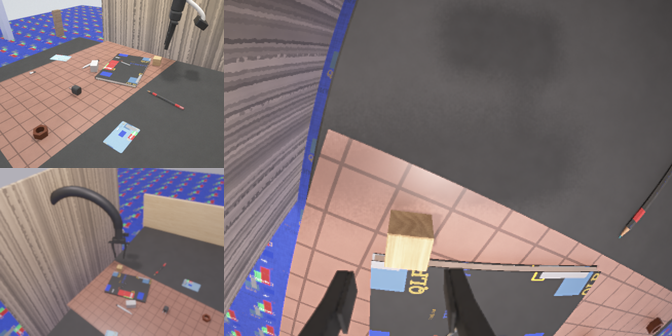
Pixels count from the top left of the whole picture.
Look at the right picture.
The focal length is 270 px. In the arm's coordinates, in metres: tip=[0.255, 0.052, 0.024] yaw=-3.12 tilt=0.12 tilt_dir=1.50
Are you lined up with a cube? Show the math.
Cube: at (409, 240)
Going straight down, the gripper lands at: (404, 199)
Offset right in the picture: about 0.004 m
Offset up in the picture: about -0.014 m
Picture right, in the arm's axes = (cos(yaw), sin(yaw)) = (cos(-3.12), sin(-3.12)) = (-1.000, -0.022)
Picture up, in the arm's axes = (-sin(yaw), cos(yaw)) = (0.022, -1.000)
Move = offset right * picture right + offset up * picture up = 0.004 * (-1.000, -0.022) + (-0.014) * (0.022, -1.000) = (-0.004, 0.014) m
New position = tip + move = (0.255, 0.052) + (-0.004, 0.014) = (0.251, 0.066) m
Distance to move = sqrt((-0.004)^2 + 0.014^2) = 0.015 m
Lined up (within 0.02 m)? 0.015 < 0.02, so yes
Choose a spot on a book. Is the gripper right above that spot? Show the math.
Book: at (499, 292)
Going straight down, the gripper lands at: (404, 199)
Offset right in the picture: about 0.084 m
Offset up in the picture: about -0.099 m
Picture right, in the arm's axes = (cos(yaw), sin(yaw)) = (cos(-3.12), sin(-3.12)) = (-1.000, -0.022)
Picture up, in the arm's axes = (-sin(yaw), cos(yaw)) = (0.022, -1.000)
Move = offset right * picture right + offset up * picture up = 0.084 * (-1.000, -0.022) + (-0.099) * (0.022, -1.000) = (-0.086, 0.097) m
New position = tip + move = (0.255, 0.052) + (-0.086, 0.097) = (0.169, 0.149) m
Distance to move = sqrt((-0.086)^2 + 0.097^2) = 0.130 m
Lined up (within 0.02 m)? 0.130 >= 0.02, so no
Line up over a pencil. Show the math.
Pencil: at (659, 186)
Going straight down, the gripper lands at: (404, 199)
Offset right in the picture: about 0.245 m
Offset up in the picture: about 0.007 m
Picture right, in the arm's axes = (cos(yaw), sin(yaw)) = (cos(-3.12), sin(-3.12)) = (-1.000, -0.022)
Picture up, in the arm's axes = (-sin(yaw), cos(yaw)) = (0.022, -1.000)
Move = offset right * picture right + offset up * picture up = 0.245 * (-1.000, -0.022) + 0.007 * (0.022, -1.000) = (-0.245, -0.012) m
New position = tip + move = (0.255, 0.052) + (-0.245, -0.012) = (0.010, 0.040) m
Distance to move = sqrt((-0.245)^2 + (-0.012)^2) = 0.245 m
Lined up before moving (within 0.02 m)? 0.245 >= 0.02, so no
